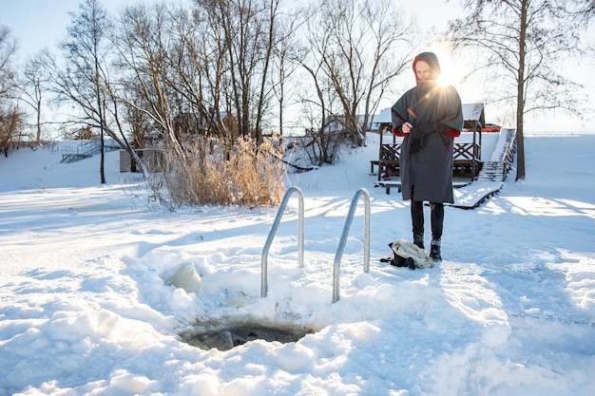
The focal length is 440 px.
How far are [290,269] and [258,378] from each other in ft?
5.63

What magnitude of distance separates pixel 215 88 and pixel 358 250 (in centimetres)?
1810

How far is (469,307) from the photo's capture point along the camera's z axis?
111 inches

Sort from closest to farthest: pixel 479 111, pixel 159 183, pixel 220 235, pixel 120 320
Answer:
pixel 120 320
pixel 220 235
pixel 159 183
pixel 479 111

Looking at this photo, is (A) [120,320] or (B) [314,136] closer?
(A) [120,320]

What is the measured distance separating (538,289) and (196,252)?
2.91 meters

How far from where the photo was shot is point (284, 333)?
2.88 meters

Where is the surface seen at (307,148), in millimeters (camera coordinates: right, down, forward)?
(667, -3304, 29344)

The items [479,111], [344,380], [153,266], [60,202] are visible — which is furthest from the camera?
[479,111]

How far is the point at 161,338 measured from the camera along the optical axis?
247 centimetres

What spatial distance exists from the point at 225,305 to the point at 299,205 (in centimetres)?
109

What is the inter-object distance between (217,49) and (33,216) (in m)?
13.9

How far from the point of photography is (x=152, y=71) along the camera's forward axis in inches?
673

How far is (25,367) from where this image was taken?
6.78ft

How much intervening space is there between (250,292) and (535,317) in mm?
1977

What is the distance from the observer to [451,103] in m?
3.66

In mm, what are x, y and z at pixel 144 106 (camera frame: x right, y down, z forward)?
(-8509, -5090, 24484)

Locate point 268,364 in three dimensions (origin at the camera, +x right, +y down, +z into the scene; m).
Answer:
(-0.14, 0.81, 2.15)

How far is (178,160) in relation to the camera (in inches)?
323

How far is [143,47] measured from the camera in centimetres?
1788

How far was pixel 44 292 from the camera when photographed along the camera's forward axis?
296cm

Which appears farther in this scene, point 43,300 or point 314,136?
point 314,136
